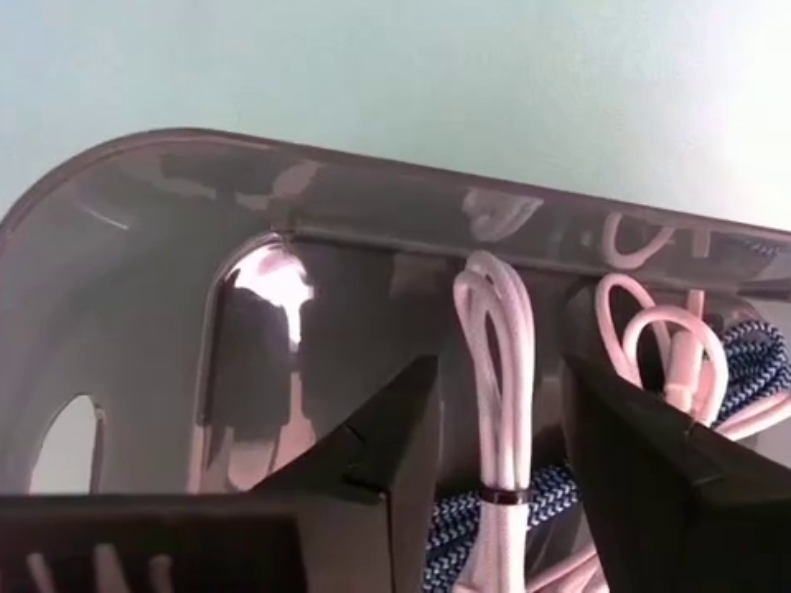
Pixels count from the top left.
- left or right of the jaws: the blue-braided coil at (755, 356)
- Right.
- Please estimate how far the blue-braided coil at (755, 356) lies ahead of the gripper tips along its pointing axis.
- 4.4 cm.
